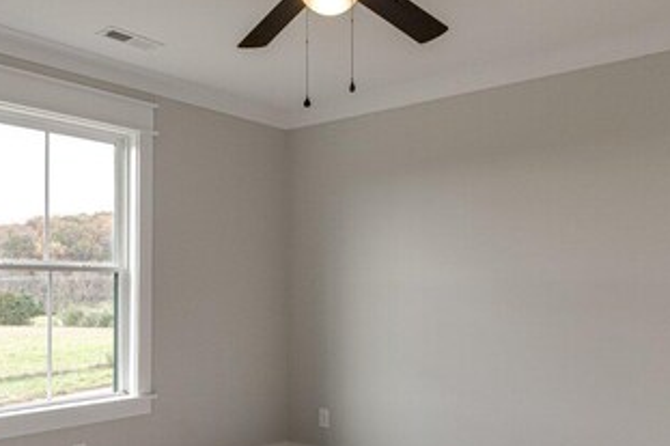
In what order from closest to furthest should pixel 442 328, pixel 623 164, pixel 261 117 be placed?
pixel 623 164 < pixel 442 328 < pixel 261 117

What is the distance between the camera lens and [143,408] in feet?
12.0

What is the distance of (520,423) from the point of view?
11.1ft

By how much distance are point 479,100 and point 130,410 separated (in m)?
2.71

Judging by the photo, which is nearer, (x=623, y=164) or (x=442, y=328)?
(x=623, y=164)

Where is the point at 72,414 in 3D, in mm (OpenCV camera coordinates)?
(-1409, 1039, 3346)

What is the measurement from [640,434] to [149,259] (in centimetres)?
284

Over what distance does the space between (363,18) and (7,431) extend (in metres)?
2.65

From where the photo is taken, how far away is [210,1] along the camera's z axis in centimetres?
286

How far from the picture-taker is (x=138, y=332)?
3677 mm

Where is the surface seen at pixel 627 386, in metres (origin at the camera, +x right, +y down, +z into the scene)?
(1.47, 0.83, 3.06)

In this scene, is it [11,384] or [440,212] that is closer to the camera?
[11,384]

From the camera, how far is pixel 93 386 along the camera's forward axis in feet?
11.8

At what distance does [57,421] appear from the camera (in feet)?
10.8

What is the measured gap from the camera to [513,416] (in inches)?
135

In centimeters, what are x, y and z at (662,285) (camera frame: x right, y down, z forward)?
(160, 31, 301)

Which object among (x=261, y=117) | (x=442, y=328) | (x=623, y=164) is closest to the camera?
(x=623, y=164)

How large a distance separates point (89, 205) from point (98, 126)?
0.45 meters

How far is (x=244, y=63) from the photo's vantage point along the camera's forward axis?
3672 millimetres

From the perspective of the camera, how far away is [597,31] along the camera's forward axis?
3179 mm

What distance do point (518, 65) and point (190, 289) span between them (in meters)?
2.36

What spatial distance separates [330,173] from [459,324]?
1.43 meters

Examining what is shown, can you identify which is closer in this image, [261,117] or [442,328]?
[442,328]
